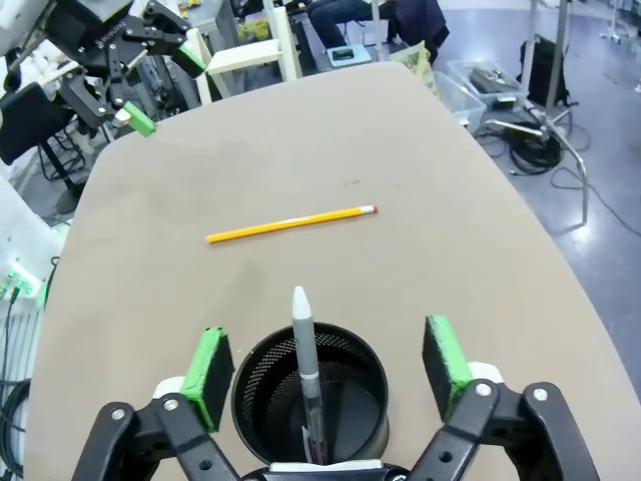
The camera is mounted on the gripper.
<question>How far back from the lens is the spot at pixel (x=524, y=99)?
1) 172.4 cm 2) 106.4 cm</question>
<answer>1) 172.4 cm</answer>
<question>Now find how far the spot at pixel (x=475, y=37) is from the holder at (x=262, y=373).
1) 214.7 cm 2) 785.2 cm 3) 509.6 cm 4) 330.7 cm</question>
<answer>4) 330.7 cm</answer>
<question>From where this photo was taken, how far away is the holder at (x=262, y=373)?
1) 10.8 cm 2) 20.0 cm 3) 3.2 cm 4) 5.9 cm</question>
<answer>2) 20.0 cm</answer>
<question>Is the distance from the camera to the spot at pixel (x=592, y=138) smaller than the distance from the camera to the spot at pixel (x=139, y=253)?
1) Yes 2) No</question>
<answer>2) No</answer>
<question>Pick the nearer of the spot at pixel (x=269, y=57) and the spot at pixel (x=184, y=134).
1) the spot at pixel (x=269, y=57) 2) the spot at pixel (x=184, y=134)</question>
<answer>2) the spot at pixel (x=184, y=134)</answer>
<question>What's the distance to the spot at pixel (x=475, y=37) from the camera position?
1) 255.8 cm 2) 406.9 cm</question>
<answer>1) 255.8 cm</answer>
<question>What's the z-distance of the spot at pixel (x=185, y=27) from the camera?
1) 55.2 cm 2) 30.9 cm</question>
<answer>2) 30.9 cm</answer>
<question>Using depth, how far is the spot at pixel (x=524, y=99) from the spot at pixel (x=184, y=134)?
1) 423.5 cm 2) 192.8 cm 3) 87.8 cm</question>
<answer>2) 192.8 cm</answer>
